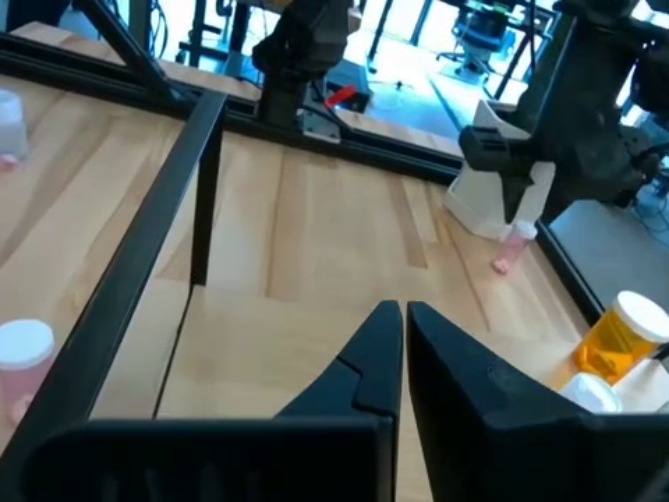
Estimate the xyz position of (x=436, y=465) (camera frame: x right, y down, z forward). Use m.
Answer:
(0.019, 0.039, 0.081)

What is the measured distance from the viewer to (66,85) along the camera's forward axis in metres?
0.548

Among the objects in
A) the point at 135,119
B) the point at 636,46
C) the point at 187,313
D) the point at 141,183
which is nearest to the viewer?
the point at 187,313

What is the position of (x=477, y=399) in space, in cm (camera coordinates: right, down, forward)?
(2.0, 2.1, 6.2)

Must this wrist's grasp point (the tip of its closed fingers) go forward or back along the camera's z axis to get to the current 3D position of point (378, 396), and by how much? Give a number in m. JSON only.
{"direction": "back", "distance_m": 0.044}

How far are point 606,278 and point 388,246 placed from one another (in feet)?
7.462

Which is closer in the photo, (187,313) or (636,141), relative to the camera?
(187,313)

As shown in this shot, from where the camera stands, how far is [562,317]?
473mm

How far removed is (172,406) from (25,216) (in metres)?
0.237

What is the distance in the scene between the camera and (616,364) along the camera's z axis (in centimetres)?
32.3

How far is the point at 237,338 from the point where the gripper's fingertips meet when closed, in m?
0.194

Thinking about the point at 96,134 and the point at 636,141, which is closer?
the point at 636,141

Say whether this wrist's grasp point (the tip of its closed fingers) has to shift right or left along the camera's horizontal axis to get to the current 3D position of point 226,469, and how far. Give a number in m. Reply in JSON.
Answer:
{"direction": "left", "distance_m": 0.028}

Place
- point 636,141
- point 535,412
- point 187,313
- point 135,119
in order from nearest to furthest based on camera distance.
point 535,412 < point 187,313 < point 636,141 < point 135,119

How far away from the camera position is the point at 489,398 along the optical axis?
0.062 metres

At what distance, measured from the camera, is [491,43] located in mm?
4174

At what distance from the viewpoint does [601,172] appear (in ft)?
1.146

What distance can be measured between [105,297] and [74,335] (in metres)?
0.013

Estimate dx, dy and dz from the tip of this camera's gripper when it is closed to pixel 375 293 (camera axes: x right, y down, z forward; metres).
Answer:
(0.020, 0.020, 0.312)

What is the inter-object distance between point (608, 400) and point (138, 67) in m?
0.566

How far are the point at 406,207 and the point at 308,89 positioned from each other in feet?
0.691

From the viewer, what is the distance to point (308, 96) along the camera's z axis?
612mm

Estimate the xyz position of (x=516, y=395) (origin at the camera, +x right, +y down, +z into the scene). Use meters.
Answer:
(0.026, 0.020, 0.062)

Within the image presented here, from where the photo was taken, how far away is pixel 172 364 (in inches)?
10.13

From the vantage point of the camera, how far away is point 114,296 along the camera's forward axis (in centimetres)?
11.6

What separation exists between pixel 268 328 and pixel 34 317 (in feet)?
0.503

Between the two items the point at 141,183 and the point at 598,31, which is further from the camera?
the point at 141,183
